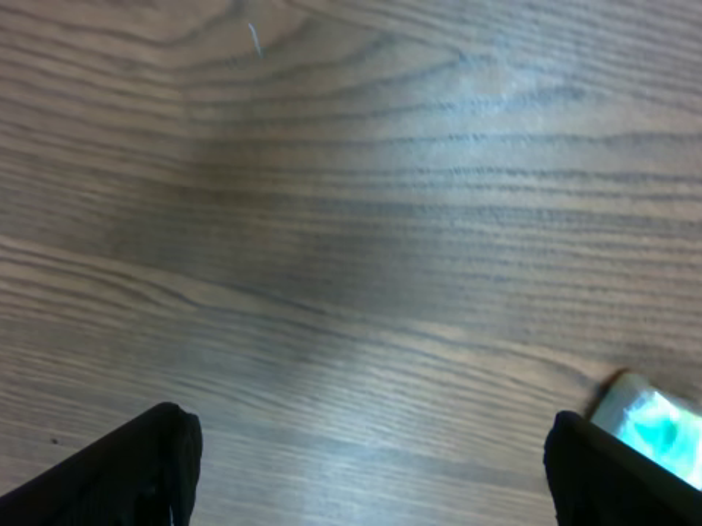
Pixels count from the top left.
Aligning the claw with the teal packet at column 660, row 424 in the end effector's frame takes 0.135 meters right and 0.089 meters down.
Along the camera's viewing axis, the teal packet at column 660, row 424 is 0.216 meters out.
